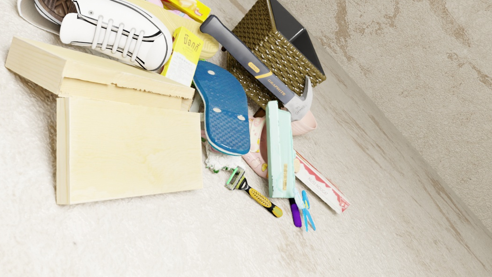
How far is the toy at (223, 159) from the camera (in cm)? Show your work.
Opposite edges: (201, 136), (246, 167)
Real size across the view ≈ 10.2 cm
Size in the image = √((246 − 201)² + (167 − 136)²) = 55 px
Focal length ≈ 430 px
Distance from the camera = focal length × real size ÷ size in the image = 430 × 10.2 ÷ 55 = 79.7 cm
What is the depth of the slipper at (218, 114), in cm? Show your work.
Opposite edges: (213, 63), (234, 155)
Real size across the view ≈ 18.5 cm
Size in the image = √((234 − 213)² + (155 − 63)²) = 94 px
Distance from the camera = focal length × real size ÷ size in the image = 430 × 18.5 ÷ 94 = 84.6 cm
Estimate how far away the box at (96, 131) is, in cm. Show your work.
Opposite edges: (12, 39), (202, 186)
Real size across the view ≈ 33.6 cm
Size in the image = √((202 − 12)² + (186 − 39)²) = 240 px
Distance from the camera = focal length × real size ÷ size in the image = 430 × 33.6 ÷ 240 = 60.2 cm
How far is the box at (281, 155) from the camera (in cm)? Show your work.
Opposite edges: (277, 100), (281, 198)
Real size across the view ≈ 19.6 cm
Size in the image = √((281 − 277)² + (198 − 100)²) = 98 px
Distance from the camera = focal length × real size ÷ size in the image = 430 × 19.6 ÷ 98 = 86.0 cm
